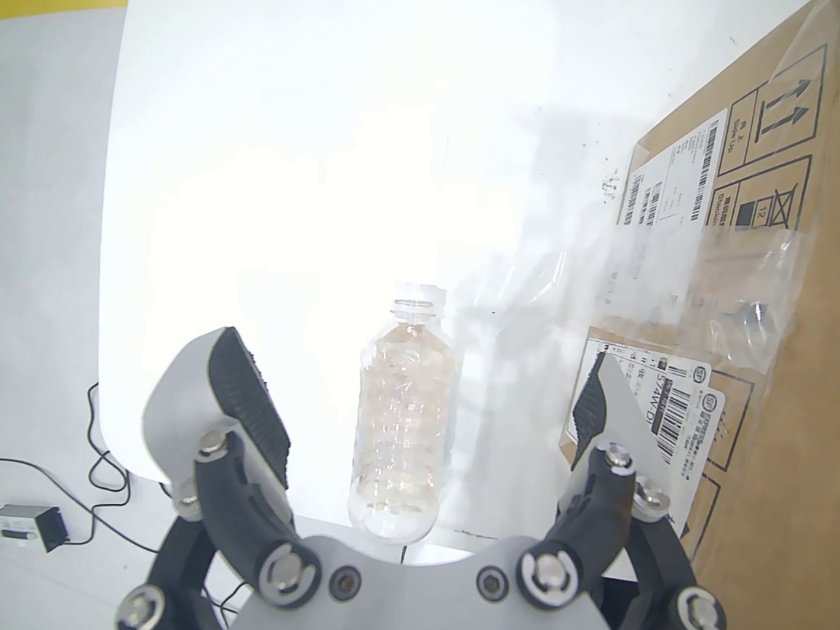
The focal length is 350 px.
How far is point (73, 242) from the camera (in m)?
0.958
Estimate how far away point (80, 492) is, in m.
1.047
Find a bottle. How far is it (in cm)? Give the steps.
Location: (408, 368)
Edges: (358, 409), (447, 417)
Size in the image = √((447 − 358)² + (417 − 409)²) = 89 px
True size ≈ 6.9 cm
Depth = focal length × true size ÷ size in the image = 350 × 6.9 ÷ 89 = 27.1 cm
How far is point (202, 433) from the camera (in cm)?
9.1
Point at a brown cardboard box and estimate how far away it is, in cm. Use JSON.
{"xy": [782, 584], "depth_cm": 9.2}
